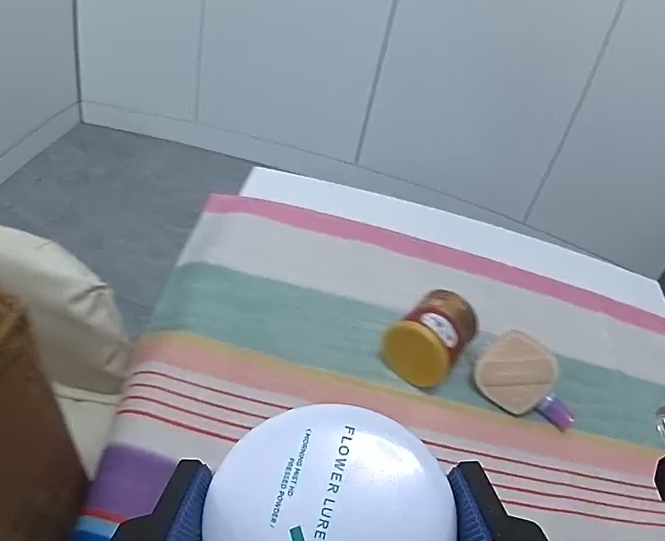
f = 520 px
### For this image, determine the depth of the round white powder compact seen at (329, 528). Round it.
Around 10 centimeters.

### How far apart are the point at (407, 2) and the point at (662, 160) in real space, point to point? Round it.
It comes to 71 centimeters.

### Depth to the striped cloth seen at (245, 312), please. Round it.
Maybe 43 centimeters.

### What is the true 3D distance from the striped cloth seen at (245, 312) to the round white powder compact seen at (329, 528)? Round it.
About 34 centimeters, straight-line.

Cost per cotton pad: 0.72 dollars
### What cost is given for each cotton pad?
0.72 dollars

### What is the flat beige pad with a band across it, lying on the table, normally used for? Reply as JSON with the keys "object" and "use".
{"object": "powder puff", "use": "applying face makeup such as powder"}

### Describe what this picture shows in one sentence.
A gripper holds a round white item over a table covered with a striped cloth, where a jar with a yellow lid, a beige pad and a small purple-ended item are lying.

